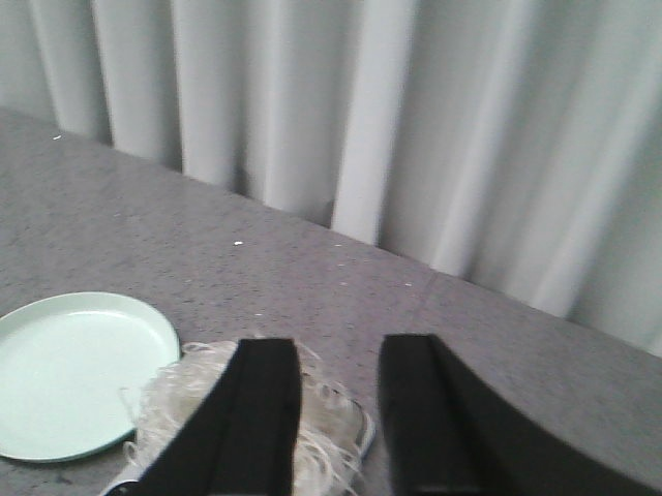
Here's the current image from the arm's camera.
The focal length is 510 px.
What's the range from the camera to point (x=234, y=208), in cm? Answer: 73.5 cm.
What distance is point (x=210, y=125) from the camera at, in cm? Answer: 73.3 cm.
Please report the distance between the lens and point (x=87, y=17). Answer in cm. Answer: 75.9 cm.
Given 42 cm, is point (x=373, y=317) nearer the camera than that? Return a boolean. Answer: False
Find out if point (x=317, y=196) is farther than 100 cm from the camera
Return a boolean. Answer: False
